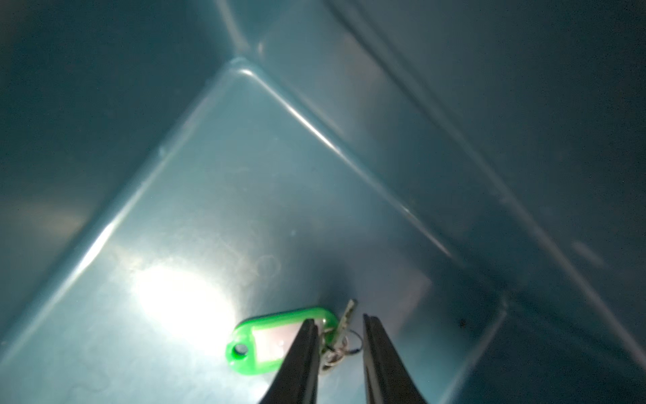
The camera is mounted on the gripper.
Input: Are my finger tips less than 0.05 meters off from the drawer at column 245, row 168? Reply YES or NO.
Output: NO
